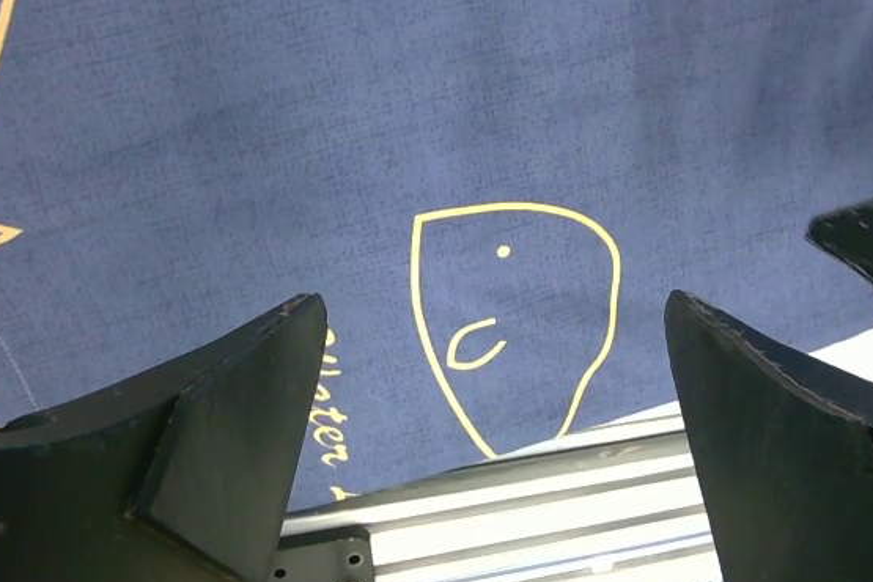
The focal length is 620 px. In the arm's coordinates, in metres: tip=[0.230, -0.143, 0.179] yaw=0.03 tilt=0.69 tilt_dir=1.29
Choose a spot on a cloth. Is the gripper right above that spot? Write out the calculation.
Cloth: pixel (482, 54)
Where the gripper would land: (419, 197)
Error right in the image ≈ 0.032 m
Error up in the image ≈ 0.068 m
Image right, in the arm's axes = (cos(yaw), sin(yaw)) = (cos(0.03), sin(0.03)) = (1.000, 0.030)
Image up, in the arm's axes = (-sin(yaw), cos(yaw)) = (-0.030, 1.000)
Move = error right × image right + error up × image up = 0.032 × (1.000, 0.030) + 0.068 × (-0.030, 1.000) = (0.030, 0.069) m
Target = tip + move = (0.230, -0.143) + (0.030, 0.069) = (0.260, -0.074) m
Distance to move = √(0.030² + 0.069²) = 0.075 m
Lined up (within 0.02 m)? 0.075 ≥ 0.02, so no
